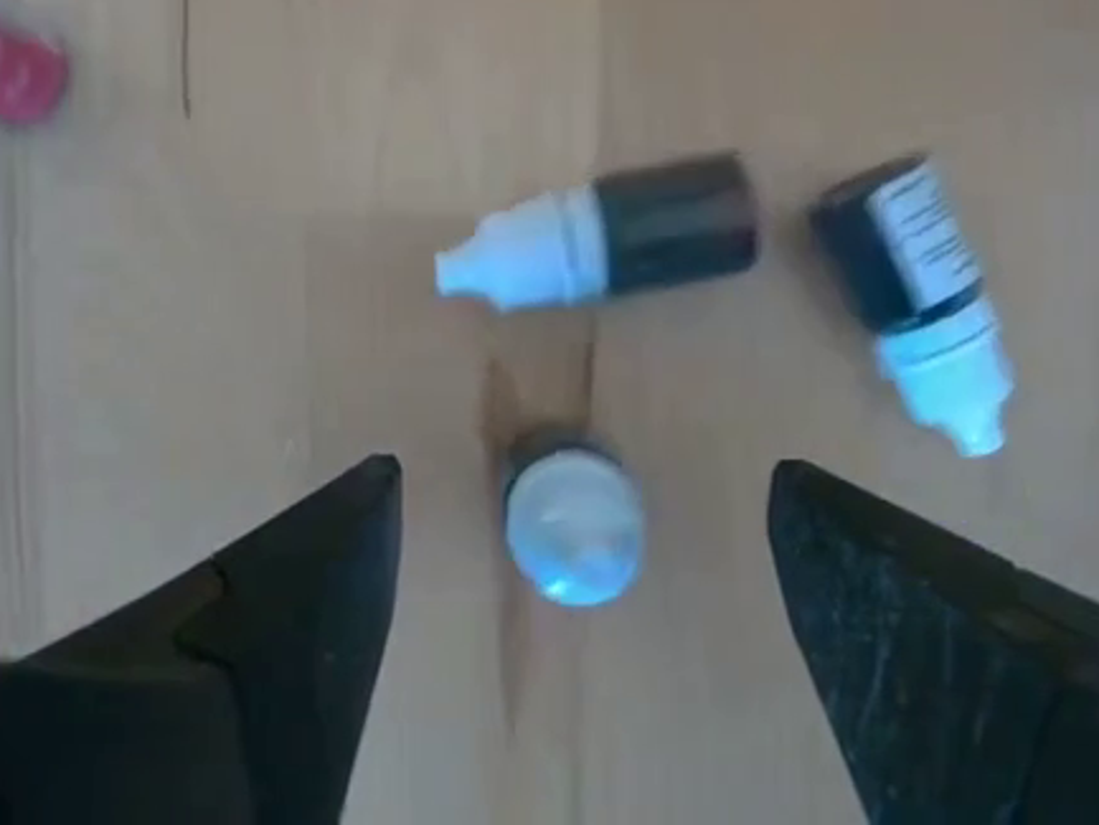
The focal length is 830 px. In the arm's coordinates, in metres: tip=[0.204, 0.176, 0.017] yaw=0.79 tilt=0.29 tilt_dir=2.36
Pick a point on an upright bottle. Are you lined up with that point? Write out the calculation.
Upright bottle: pixel (574, 521)
Spot straight below the gripper: (595, 508)
Error right in the picture ≈ -0.003 m
Error up in the picture ≈ 0.000 m
Picture right, in the arm's axes = (cos(yaw), sin(yaw)) = (cos(0.79), sin(0.79)) = (0.704, 0.710)
Picture up, in the arm's axes = (-sin(yaw), cos(yaw)) = (-0.710, 0.704)
Move = error right × picture right + error up × picture up = -0.003 × (0.704, 0.710) + 0.000 × (-0.710, 0.704) = (-0.002, -0.002) m
Goal = tip + move = (0.204, 0.176) + (-0.002, -0.002) = (0.202, 0.174) m
Length of the move = √((-0.002)² + (-0.002)²) = 0.003 m
Lined up (within 0.02 m)? 0.003 < 0.02, so yes
